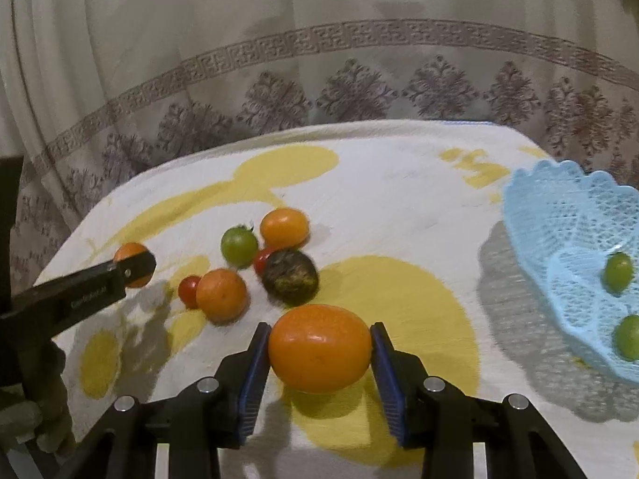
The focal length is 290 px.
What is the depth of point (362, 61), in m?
0.401
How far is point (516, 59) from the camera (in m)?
0.342
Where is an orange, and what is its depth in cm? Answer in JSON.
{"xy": [320, 345], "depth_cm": 10.3}
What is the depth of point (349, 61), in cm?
39.9
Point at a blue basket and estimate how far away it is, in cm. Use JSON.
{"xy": [551, 200], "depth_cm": 18.8}
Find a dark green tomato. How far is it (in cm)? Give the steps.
Location: (289, 276)
Endpoints: (265, 262), (317, 289)
Span in the image = √((317 - 265)² + (289 - 262)²) = 59 px
Real span ≈ 4.2 cm
Depth = focal length × real span / span in the image = 290 × 4.2 / 59 = 20.6 cm
